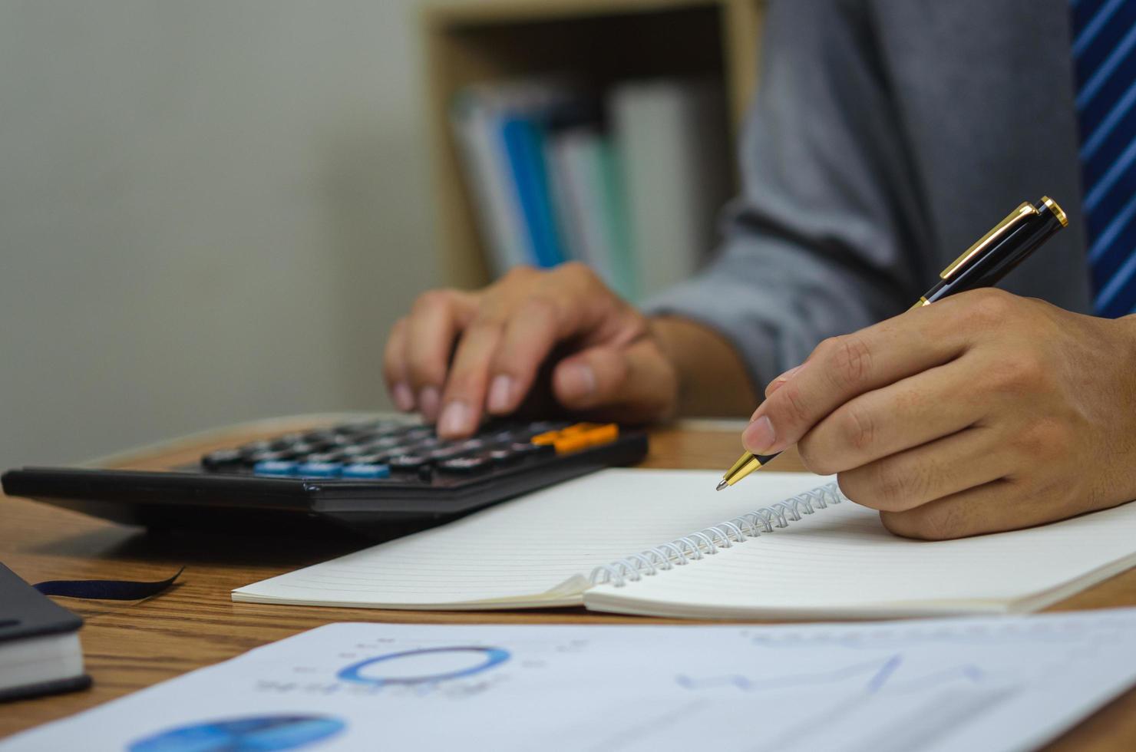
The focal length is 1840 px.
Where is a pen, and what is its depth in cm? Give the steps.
Location: (965, 277)
Opposite edges: (717, 489), (1055, 202)
Size in the image = sqrt((1055 - 717)^2 + (489 - 202)^2) = 443 px
Physical size: about 12.7 cm
Depth = focal length * physical size / size in the image = 1840 * 12.7 / 443 = 52.7 cm
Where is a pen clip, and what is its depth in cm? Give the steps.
Location: (991, 238)
Opposite edges: (939, 276), (1033, 205)
Size in the image = sqrt((1033 - 939)^2 + (276 - 205)^2) = 118 px
Physical size: about 3.4 cm
Depth = focal length * physical size / size in the image = 1840 * 3.4 / 118 = 53.0 cm
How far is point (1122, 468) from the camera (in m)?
0.512
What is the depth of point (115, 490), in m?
0.529
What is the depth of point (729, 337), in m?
0.746
